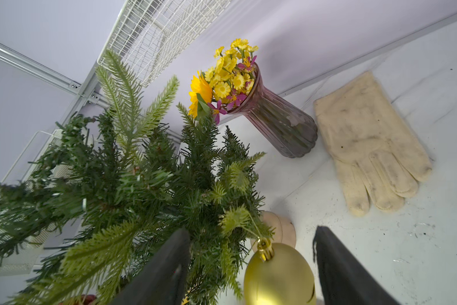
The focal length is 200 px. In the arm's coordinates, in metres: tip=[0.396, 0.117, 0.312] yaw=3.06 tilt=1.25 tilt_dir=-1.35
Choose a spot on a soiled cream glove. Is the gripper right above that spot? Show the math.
Soiled cream glove: pixel (375, 149)
Spot straight below the gripper: (390, 276)
Error right in the image ≈ 0.045 m, ignoring height (the point only appears left of the landing spot because of the viewpoint)
Error up in the image ≈ 0.165 m
Image right, in the arm's axes = (cos(yaw), sin(yaw)) = (cos(3.06), sin(3.06)) = (-0.997, 0.082)
Image up, in the arm's axes = (-sin(yaw), cos(yaw)) = (-0.082, -0.997)
Move = error right × image right + error up × image up = 0.045 × (-0.997, 0.082) + 0.165 × (-0.082, -0.997) = (-0.058, -0.161) m
Goal = tip + move = (0.396, 0.117) + (-0.058, -0.161) = (0.338, -0.044) m
Distance to move = √((-0.058)² + (-0.161)²) = 0.171 m
Lined up (within 0.02 m)? 0.171 ≥ 0.02, so no
